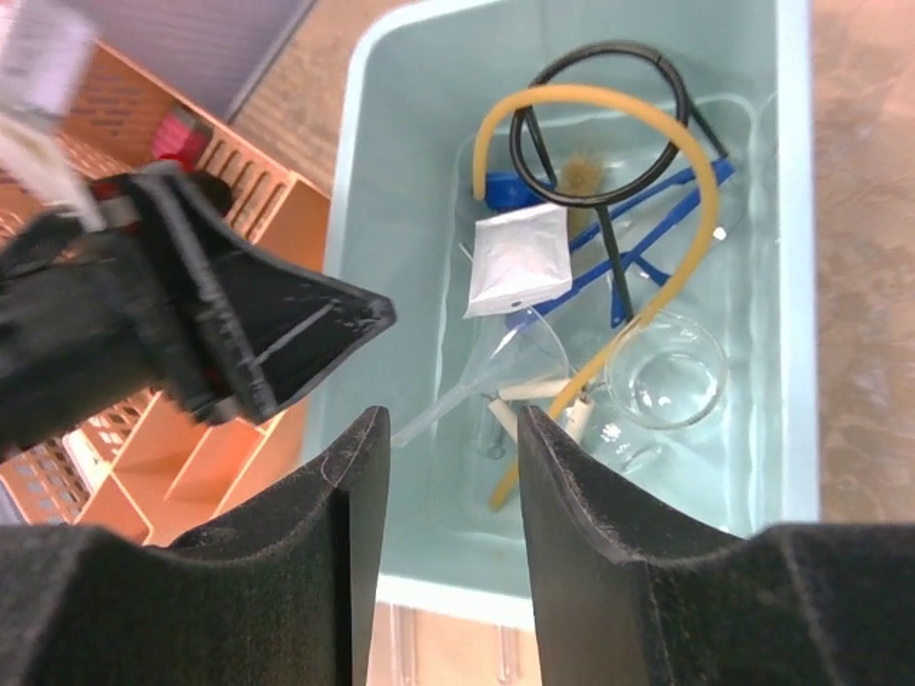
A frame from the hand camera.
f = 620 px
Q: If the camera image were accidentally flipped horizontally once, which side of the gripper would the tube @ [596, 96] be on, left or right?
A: left
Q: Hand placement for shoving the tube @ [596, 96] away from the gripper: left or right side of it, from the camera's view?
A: left
